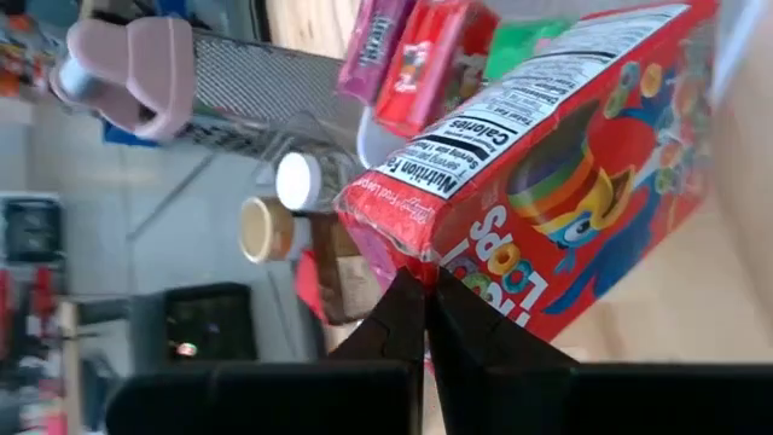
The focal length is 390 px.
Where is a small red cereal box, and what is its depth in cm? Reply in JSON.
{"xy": [535, 192], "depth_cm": 11.5}
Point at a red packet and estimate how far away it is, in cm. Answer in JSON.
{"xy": [441, 53], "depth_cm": 18.6}
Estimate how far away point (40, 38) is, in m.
2.118
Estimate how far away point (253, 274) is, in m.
2.325
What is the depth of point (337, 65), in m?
0.371
